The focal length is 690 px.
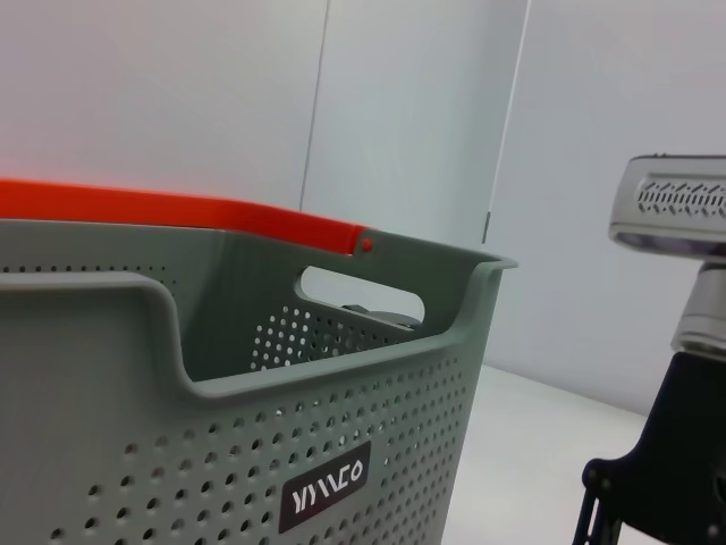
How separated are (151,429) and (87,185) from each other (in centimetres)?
29.1

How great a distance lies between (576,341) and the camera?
892 mm

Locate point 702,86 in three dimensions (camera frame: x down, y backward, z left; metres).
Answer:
(-0.217, -0.795, -0.395)

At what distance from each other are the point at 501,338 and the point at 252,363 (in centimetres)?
49.3

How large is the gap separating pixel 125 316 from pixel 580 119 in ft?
2.596

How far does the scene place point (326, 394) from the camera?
27.0 cm

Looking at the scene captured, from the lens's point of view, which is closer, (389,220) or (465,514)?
(465,514)

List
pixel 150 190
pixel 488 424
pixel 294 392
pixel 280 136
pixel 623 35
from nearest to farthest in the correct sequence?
1. pixel 294 392
2. pixel 150 190
3. pixel 280 136
4. pixel 488 424
5. pixel 623 35

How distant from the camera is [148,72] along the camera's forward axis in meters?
0.473

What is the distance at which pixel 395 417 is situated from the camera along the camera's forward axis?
12.71 inches

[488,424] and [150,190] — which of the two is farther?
[488,424]

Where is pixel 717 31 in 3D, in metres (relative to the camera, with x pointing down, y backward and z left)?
(-0.276, -0.782, -0.406)

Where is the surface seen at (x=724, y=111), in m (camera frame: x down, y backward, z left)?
(-0.186, -0.785, -0.415)

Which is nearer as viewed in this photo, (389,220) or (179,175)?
(179,175)

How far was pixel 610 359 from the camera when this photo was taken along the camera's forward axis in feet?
2.860

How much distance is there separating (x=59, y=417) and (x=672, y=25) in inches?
32.77

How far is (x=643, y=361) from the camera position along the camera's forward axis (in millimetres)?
851

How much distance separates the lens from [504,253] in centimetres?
93.7

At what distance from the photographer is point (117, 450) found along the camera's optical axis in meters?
0.201

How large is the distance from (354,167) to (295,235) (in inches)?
6.84

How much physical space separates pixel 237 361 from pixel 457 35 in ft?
1.476

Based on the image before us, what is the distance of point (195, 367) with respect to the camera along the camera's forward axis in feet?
1.785

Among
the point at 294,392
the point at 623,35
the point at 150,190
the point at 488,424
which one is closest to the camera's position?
the point at 294,392
